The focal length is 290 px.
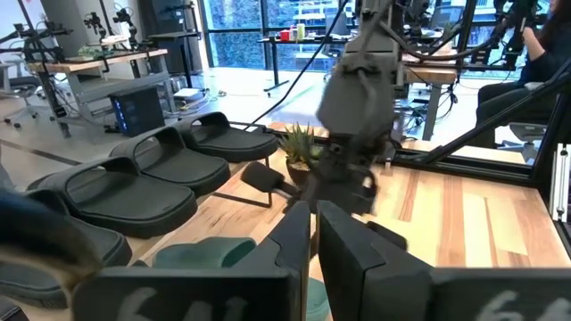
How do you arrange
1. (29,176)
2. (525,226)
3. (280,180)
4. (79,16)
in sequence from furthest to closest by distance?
(79,16)
(29,176)
(525,226)
(280,180)

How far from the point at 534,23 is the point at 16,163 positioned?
13.928 feet

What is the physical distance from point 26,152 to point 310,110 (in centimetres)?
315.4

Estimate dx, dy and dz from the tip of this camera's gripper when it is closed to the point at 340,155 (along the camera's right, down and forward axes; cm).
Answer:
(4.4, -2.7, 18.7)

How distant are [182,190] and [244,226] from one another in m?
0.234

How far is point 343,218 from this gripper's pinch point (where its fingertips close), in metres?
0.023

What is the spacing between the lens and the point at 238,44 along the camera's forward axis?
5.091 metres

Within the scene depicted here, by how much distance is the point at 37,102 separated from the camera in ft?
12.232

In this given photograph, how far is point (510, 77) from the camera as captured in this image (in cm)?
195.9

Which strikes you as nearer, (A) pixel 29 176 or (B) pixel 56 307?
(B) pixel 56 307

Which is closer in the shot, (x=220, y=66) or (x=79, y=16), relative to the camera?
(x=79, y=16)

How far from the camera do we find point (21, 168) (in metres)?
2.700

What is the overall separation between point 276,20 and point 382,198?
187.38 inches

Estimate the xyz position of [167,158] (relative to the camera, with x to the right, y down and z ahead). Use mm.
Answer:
(-181, -7, 434)

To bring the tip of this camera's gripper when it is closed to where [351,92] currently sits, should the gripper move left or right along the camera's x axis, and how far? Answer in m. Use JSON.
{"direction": "right", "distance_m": 0.044}

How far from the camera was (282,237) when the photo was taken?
0.073 meters

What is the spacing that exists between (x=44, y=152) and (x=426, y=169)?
3.662m

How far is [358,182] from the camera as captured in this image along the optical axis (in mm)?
277

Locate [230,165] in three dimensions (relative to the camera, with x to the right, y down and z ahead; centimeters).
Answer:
(-8.4, 0.3, 42.9)

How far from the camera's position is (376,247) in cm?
6.9

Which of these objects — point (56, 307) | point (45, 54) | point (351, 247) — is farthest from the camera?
point (45, 54)

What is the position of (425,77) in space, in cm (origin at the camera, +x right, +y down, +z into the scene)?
(81.5, -51.0, 170.0)

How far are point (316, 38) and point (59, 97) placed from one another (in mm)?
3493

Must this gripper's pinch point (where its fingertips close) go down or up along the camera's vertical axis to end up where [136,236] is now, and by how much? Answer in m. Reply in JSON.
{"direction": "down", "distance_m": 0.058}

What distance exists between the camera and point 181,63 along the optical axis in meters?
4.201

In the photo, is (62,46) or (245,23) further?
(245,23)

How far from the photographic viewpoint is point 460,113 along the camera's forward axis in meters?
2.842
